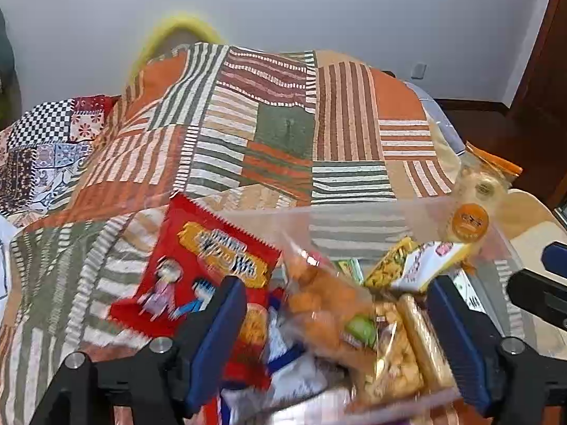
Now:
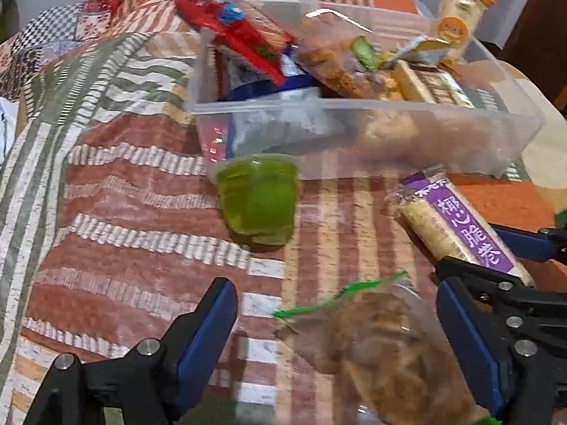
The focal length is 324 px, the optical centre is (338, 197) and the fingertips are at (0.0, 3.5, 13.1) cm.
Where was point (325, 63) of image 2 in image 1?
[318, 338]
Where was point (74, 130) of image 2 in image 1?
[67, 348]
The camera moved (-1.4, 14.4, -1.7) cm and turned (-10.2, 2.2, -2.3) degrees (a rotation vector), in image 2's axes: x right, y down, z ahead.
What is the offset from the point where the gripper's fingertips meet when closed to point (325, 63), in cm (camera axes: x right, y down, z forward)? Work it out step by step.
Match in image 1: (318, 338)
Lens distortion: too large to triangulate
Estimated depth ≈ 20.7 cm
Right of the camera ≈ -0.9 cm
Down from the camera ≈ -9.2 cm
Offset = (right, down, depth) - fingertips = (-0.9, -9.2, 20.7) - (0.0, 3.5, 13.1) = (-0.9, -12.7, 7.6) cm
Between the fingers? no
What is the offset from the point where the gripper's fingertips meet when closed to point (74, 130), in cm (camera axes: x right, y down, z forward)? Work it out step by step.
Match in image 1: (67, 348)
Lens distortion: too large to triangulate
Estimated depth ≈ 20.3 cm
Right of the camera ≈ -22.6 cm
Down from the camera ≈ -5.8 cm
Offset = (right, down, depth) - fingertips = (-22.6, -5.8, 20.3) - (0.0, 3.5, 13.1) = (-22.6, -9.3, 7.2) cm
Between the fingers? no
